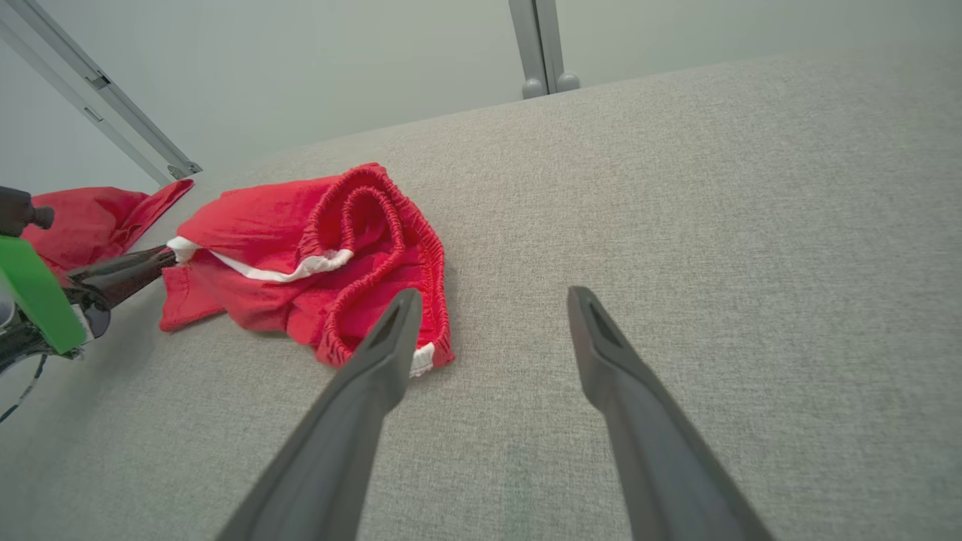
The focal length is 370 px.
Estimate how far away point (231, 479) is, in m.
0.206
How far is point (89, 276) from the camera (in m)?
0.279
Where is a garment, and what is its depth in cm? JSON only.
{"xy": [302, 250], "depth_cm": 20.8}
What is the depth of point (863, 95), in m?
0.250
